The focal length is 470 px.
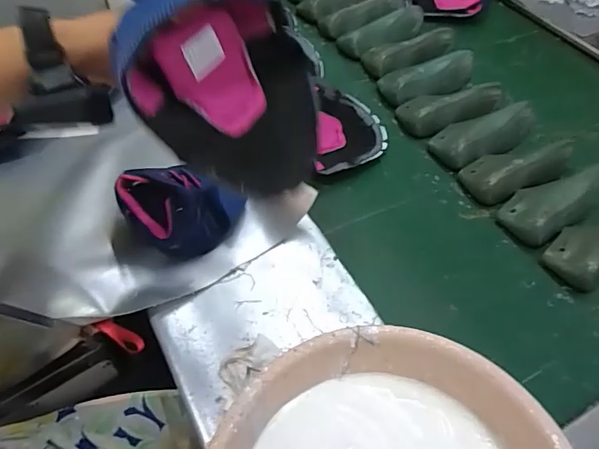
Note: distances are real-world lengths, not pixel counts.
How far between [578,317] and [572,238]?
11.9 cm

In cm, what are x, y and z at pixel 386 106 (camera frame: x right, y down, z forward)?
(17.1, -23.1, 91.7)

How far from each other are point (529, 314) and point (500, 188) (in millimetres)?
206

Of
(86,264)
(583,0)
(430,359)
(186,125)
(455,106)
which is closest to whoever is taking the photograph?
(186,125)

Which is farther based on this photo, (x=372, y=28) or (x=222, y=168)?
(x=372, y=28)

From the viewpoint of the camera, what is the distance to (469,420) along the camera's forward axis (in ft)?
1.488

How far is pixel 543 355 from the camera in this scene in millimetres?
604

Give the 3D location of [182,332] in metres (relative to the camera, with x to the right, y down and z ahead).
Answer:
(-0.142, 0.131, 0.566)

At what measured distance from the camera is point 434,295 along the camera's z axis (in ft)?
2.146

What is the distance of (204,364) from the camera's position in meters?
0.544

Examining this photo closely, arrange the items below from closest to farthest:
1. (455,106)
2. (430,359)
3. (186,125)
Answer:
1. (186,125)
2. (430,359)
3. (455,106)

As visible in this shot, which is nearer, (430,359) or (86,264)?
(430,359)

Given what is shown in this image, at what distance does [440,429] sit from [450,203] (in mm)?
417

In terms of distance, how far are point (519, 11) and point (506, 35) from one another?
11.6 centimetres

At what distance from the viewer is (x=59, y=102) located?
0.365m

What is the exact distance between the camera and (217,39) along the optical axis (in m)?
0.372

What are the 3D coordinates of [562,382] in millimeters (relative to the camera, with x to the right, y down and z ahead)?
(326, 196, 579)

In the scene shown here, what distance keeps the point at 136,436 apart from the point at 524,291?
0.538 metres

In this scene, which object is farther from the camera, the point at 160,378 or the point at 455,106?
the point at 455,106

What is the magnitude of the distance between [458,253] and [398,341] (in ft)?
0.990

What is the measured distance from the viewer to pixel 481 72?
1.028 m

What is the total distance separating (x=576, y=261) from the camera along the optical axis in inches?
25.91

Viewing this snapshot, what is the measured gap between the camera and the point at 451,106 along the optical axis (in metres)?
0.845
